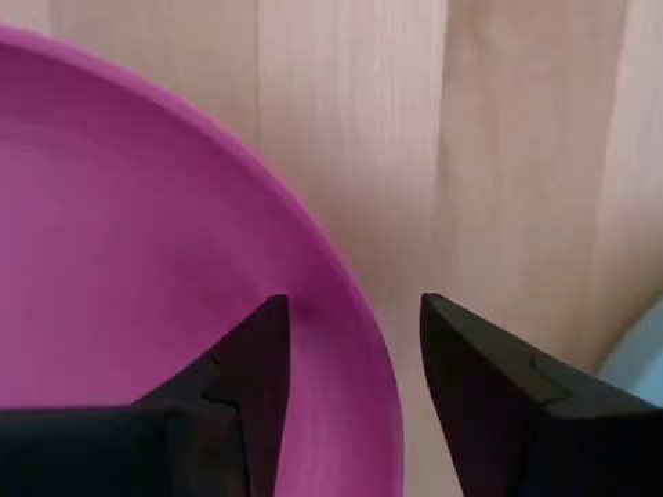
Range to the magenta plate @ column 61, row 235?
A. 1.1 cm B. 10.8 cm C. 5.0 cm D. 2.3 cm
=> B. 10.8 cm
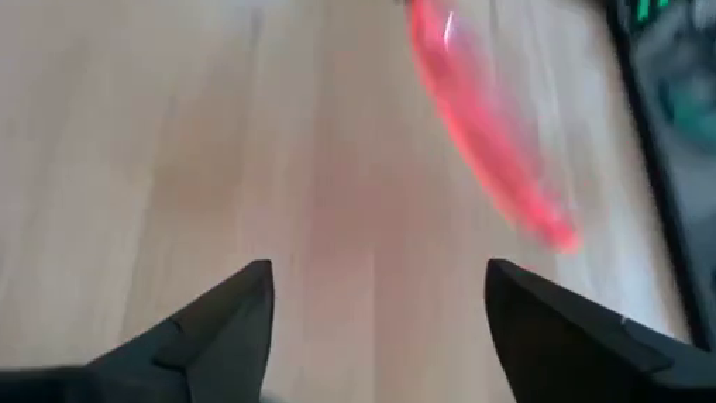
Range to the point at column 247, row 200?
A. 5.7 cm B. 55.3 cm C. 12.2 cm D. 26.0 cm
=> D. 26.0 cm
